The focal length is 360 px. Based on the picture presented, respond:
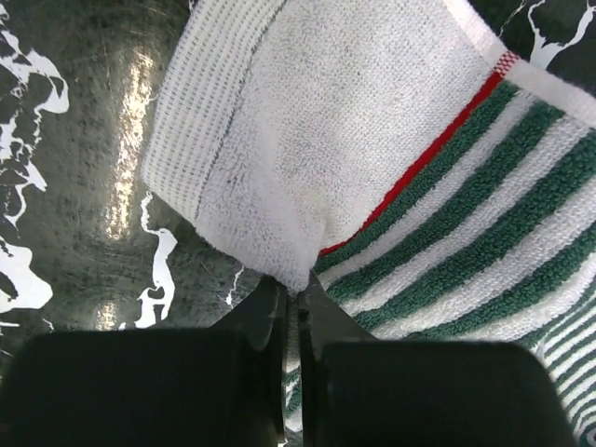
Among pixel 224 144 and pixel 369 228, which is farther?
pixel 369 228

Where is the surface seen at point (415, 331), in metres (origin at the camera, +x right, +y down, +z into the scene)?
(0.045, 0.041, 0.141)

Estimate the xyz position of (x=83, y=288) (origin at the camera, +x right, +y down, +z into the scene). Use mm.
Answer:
(-86, 25, 144)

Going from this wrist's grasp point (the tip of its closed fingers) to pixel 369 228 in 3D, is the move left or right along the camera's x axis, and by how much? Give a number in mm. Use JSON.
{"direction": "right", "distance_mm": 29}

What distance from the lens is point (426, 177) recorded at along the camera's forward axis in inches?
5.26

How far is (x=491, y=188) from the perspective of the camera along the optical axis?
0.420 ft

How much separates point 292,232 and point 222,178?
0.03 meters

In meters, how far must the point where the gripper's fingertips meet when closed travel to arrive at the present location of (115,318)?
0.08

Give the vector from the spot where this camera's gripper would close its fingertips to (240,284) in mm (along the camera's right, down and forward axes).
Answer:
(-23, 5, 5)

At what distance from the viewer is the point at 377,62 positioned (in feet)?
0.38

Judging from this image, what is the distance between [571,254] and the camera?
0.12 meters

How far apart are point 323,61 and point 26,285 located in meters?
0.14

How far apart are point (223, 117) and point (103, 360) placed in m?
0.10

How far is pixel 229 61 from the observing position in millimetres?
110

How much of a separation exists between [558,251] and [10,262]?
0.20 metres

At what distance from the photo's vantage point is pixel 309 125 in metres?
0.12

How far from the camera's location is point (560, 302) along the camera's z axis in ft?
0.41

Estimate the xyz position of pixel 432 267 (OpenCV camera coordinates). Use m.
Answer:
(0.050, 0.015, 0.136)

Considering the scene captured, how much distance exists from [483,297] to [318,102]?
0.09m

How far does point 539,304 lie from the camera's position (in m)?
0.13

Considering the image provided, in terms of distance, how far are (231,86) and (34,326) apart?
129 mm

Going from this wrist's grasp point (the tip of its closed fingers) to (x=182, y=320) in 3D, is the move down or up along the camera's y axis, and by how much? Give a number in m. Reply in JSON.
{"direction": "down", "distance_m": 0.022}

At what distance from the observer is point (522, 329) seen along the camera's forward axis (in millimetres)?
131
